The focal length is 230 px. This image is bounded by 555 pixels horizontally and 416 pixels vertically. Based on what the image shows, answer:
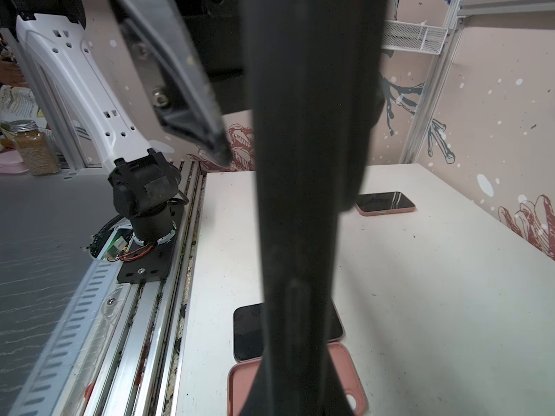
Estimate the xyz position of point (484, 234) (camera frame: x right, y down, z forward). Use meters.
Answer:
(0.470, 0.057, 0.494)

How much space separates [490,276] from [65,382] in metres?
0.645

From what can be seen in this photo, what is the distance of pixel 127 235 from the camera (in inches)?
17.97

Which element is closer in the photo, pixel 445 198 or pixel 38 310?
pixel 38 310

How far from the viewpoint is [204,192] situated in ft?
1.960

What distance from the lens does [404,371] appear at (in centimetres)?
28.7

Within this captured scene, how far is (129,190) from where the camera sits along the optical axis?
0.362 meters

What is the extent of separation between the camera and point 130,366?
0.298 metres

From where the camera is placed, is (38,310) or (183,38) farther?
(38,310)

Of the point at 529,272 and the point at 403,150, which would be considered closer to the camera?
the point at 529,272

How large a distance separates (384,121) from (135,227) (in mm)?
748

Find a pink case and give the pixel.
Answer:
(386, 204)

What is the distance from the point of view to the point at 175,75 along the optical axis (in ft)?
0.281

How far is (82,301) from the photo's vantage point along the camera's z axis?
36.2cm

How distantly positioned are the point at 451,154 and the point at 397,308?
55.8cm

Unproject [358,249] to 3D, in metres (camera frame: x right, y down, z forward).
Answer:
(0.163, 0.077, 0.452)

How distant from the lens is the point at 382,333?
0.325 metres

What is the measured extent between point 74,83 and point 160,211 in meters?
0.197
